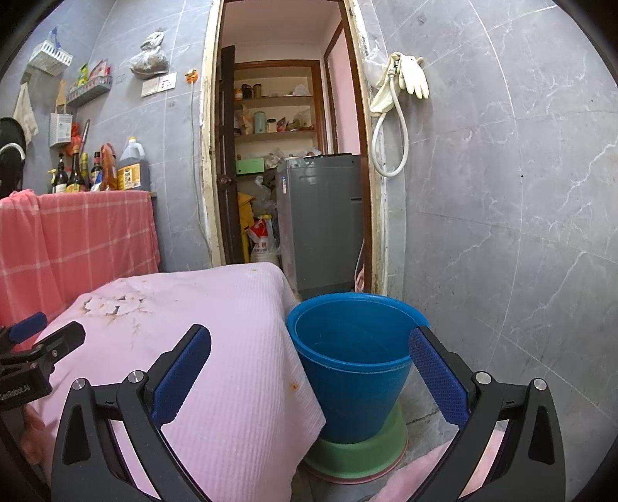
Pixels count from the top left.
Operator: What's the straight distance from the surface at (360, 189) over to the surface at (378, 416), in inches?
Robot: My estimate is 48.3 in.
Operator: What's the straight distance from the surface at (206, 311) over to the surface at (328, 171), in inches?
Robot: My estimate is 45.9 in.
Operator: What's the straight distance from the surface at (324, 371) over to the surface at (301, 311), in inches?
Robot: My estimate is 6.7 in.
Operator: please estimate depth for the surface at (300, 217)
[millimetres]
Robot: Around 1310 mm.
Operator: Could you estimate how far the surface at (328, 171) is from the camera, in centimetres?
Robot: I'd say 128.5 cm.
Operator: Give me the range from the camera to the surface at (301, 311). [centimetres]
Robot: Depth: 47.9 cm.
